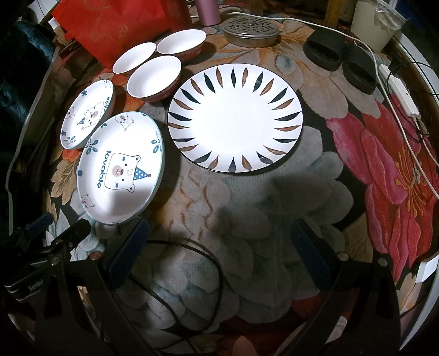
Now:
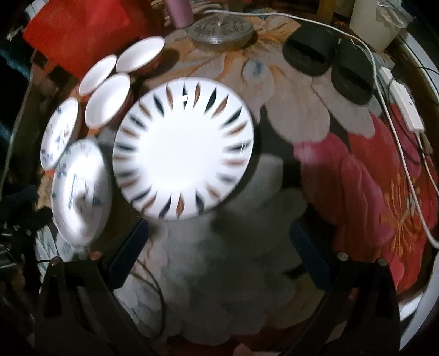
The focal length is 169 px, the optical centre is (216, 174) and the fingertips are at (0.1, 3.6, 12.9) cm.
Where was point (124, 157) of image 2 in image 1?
[179, 126]
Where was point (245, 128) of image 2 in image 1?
[292, 103]
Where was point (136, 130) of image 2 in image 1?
[189, 103]
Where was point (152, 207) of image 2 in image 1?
[217, 167]
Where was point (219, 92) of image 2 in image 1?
[265, 75]
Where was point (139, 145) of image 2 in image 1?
[193, 116]
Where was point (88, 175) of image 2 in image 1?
[128, 149]
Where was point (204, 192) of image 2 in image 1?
[267, 152]
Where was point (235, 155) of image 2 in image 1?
[288, 123]
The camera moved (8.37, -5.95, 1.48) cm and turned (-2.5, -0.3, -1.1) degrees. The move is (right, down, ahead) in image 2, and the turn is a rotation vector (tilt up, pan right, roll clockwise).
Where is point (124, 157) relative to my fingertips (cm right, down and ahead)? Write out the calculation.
Match in image 1: (179, 126)
Lens distortion: too large to triangulate
Depth ≈ 22.2 cm
Right of the camera ≈ -13.5 cm
Down from the camera ≈ -2.6 cm
From the fingertips = (right, down, depth) − fingertips = (-13.5, -2.6, 22.2) − (0.1, 3.6, 12.9) = (-13.6, -6.2, 9.3) cm
Between the fingers? no
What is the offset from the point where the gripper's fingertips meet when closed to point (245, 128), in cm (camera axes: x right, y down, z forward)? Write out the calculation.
Match in image 1: (292, 103)
Lens distortion: too large to triangulate
Depth ≈ 20.2 cm
Right of the camera ≈ 3.6 cm
Down from the camera ≈ -5.8 cm
From the fingertips = (right, down, depth) − fingertips = (3.6, -5.8, 20.2) − (0.1, 3.6, 12.9) = (3.5, -9.4, 7.3) cm
Between the fingers? no
